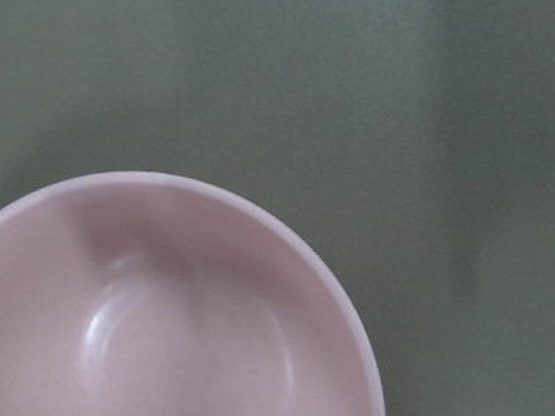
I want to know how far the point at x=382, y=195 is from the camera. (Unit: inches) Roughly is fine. 9 in
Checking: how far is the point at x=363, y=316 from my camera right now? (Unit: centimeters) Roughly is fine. 23 cm
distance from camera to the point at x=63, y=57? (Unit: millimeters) 238 mm
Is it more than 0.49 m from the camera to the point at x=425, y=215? no
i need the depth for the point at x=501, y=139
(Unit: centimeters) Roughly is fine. 22 cm
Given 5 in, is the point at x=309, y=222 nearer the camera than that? no
